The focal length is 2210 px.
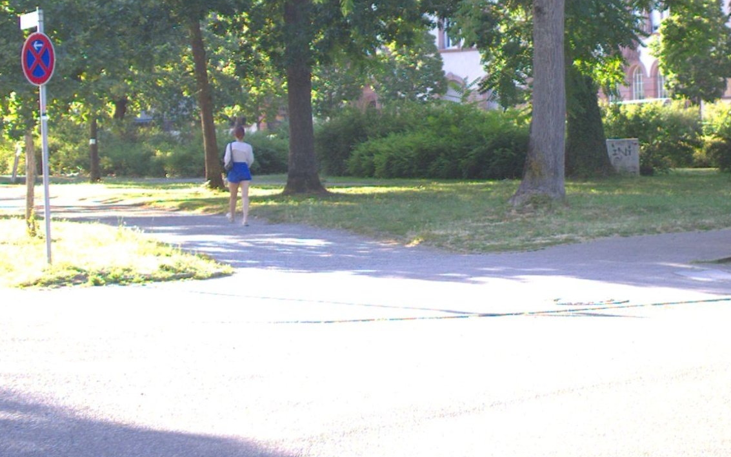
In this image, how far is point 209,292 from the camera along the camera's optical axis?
22443 millimetres

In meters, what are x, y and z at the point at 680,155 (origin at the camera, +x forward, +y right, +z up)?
(56.17, 8.04, 1.83)

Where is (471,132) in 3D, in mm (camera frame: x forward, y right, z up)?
(59423, 2868, 2555)

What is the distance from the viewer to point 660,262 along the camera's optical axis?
23.0 m

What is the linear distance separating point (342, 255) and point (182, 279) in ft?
9.36

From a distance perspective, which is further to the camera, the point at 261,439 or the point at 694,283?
the point at 694,283

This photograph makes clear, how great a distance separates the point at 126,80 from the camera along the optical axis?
3125cm

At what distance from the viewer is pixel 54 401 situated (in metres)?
12.5

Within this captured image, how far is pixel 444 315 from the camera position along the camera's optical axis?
19.1 metres

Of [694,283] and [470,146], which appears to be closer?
[694,283]

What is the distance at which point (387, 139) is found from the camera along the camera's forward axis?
212 feet

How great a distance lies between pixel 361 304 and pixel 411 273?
2.93 metres

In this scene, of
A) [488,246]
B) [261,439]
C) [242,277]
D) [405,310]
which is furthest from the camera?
[488,246]

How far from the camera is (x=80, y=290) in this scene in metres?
23.2

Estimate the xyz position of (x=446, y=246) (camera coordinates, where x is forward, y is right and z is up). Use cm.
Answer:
(2710, 99, -22)

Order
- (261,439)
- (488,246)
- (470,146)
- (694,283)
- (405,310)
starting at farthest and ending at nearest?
(470,146) → (488,246) → (694,283) → (405,310) → (261,439)

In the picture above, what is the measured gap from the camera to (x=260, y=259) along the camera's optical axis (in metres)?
26.5

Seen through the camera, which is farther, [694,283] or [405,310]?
[694,283]

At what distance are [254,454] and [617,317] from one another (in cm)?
773

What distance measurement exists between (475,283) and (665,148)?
115 feet

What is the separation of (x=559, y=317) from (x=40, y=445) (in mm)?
8225

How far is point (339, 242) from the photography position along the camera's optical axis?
29023mm

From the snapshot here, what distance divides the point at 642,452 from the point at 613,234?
16340 millimetres
